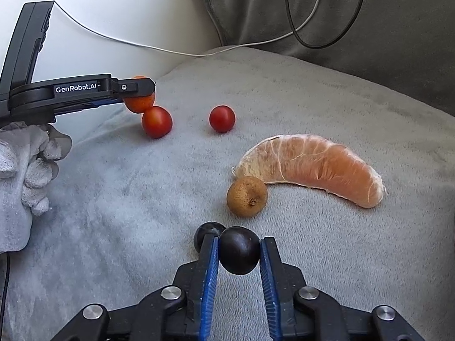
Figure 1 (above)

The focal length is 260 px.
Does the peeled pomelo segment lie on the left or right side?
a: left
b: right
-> b
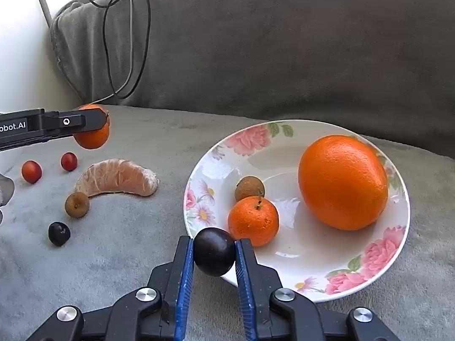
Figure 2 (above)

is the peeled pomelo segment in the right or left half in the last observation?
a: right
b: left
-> b
